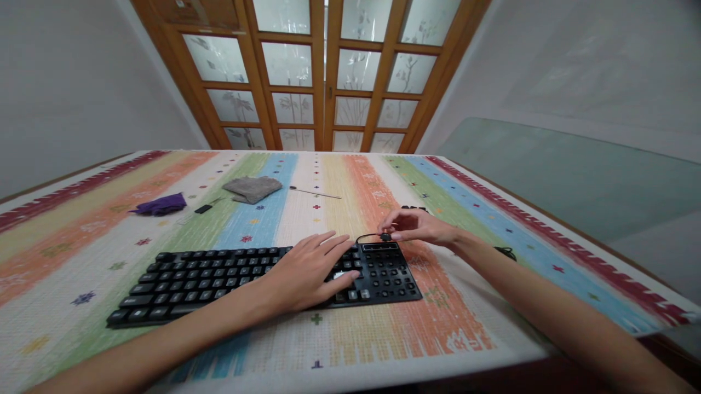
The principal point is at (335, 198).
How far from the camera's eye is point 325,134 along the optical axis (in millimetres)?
2070

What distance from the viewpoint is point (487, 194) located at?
0.59 meters

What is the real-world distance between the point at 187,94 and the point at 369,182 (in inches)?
86.99

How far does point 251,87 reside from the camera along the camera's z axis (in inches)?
63.03

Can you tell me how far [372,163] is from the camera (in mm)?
742

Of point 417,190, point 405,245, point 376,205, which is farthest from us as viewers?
point 417,190

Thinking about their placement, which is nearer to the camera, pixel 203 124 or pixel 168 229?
pixel 168 229

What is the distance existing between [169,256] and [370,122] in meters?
2.23

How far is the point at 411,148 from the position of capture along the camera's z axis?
2279 millimetres

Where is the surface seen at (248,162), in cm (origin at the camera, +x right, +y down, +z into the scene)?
(-35.7, -19.5, 69.6)

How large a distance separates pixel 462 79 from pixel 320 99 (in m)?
1.28

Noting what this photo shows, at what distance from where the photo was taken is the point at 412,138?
2.14m

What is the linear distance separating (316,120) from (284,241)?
2.02 meters

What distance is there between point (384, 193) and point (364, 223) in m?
0.18

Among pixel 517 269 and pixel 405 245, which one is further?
pixel 405 245

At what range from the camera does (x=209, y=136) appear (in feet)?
6.44

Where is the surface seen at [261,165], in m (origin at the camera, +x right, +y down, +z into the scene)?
(-0.292, -0.172, 0.676)

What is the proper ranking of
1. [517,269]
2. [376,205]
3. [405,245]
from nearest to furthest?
[517,269] < [405,245] < [376,205]

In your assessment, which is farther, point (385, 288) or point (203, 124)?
point (203, 124)

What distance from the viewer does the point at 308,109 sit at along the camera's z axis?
1869 millimetres

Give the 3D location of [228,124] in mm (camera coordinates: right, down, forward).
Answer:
(-1189, -1083, 1892)

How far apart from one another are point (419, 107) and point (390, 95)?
37.1 cm

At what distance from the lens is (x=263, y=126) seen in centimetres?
193.1
